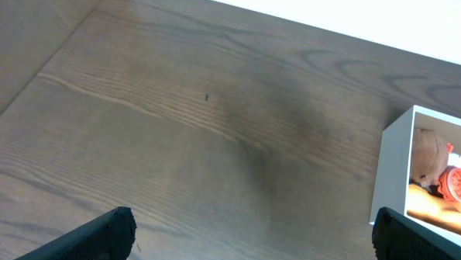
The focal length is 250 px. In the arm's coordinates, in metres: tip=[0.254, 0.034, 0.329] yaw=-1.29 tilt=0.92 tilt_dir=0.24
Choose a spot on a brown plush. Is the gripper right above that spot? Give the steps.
Brown plush: at (429, 150)
Where the gripper would land: (236, 247)
Offset right in the image ~ 0.295 m
Offset up in the image ~ 0.136 m
Image right, in the arm's axes = (cos(yaw), sin(yaw)) = (cos(-1.29), sin(-1.29)) = (0.277, -0.961)
Image up, in the arm's axes = (-sin(yaw), cos(yaw)) = (0.961, 0.277)
Move = offset right * image right + offset up * image up = 0.295 * (0.277, -0.961) + 0.136 * (0.961, 0.277) = (0.212, -0.246) m
Target = tip + move = (0.254, 0.034) + (0.212, -0.246) = (0.466, -0.212) m
Distance to move = sqrt(0.212**2 + (-0.246)**2) = 0.325 m
Lined up (within 0.02 m)? 0.325 >= 0.02, so no
